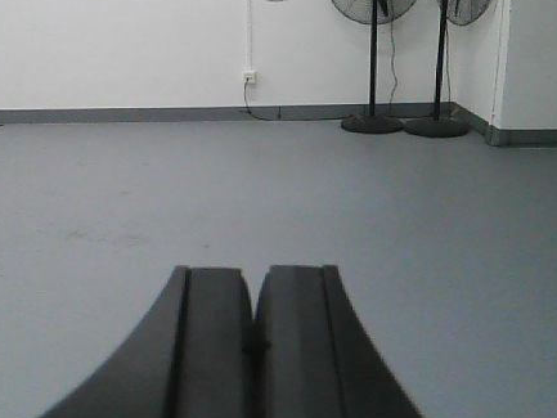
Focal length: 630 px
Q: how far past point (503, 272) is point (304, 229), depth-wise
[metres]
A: approx. 0.34 metres
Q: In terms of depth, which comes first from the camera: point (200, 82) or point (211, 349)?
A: point (211, 349)
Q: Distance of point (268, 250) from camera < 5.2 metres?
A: yep
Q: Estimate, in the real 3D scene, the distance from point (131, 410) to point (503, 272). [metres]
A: approx. 2.29 metres
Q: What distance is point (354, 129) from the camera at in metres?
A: approx. 4.05 metres
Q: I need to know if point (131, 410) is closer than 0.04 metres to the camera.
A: nope
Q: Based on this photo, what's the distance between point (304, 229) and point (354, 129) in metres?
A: approx. 1.63 metres
